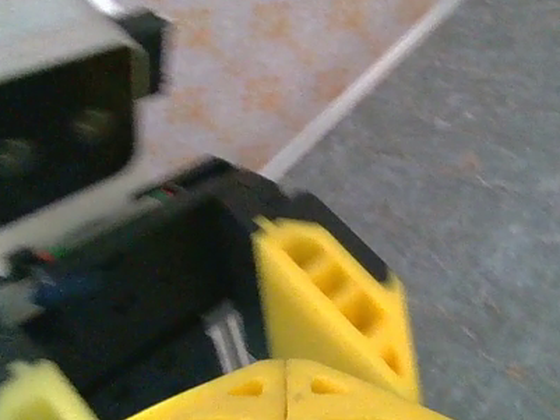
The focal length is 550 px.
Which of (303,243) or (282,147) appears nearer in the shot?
(303,243)

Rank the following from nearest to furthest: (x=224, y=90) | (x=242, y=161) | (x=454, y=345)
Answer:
(x=454, y=345), (x=224, y=90), (x=242, y=161)

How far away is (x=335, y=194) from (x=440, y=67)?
6.59 inches

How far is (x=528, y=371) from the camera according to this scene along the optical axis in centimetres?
36.3

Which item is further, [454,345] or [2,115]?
[454,345]

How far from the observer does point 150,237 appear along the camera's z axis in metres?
0.15

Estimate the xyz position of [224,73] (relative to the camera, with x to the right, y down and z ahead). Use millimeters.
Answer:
(-66, -163, 642)

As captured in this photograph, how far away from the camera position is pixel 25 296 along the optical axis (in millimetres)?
143

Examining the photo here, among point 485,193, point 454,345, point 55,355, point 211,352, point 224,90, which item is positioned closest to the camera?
point 55,355

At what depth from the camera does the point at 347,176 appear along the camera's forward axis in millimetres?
559

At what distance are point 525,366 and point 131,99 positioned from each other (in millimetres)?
339

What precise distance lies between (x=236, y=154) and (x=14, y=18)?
0.61m

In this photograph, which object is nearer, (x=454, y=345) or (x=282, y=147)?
(x=454, y=345)

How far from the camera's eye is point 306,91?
2.269ft

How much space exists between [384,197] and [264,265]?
14.88 inches

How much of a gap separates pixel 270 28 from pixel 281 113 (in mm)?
115

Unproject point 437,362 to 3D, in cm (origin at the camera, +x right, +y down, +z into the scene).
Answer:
(11.7, 11.2, 40.7)

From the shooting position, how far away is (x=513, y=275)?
0.40 metres

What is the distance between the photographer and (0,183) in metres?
0.11

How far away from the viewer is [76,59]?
10.3 cm

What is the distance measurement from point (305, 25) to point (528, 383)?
1.484 ft

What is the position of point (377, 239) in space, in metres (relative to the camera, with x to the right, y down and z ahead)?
(0.089, 0.026, 0.496)

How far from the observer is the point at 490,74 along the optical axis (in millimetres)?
498
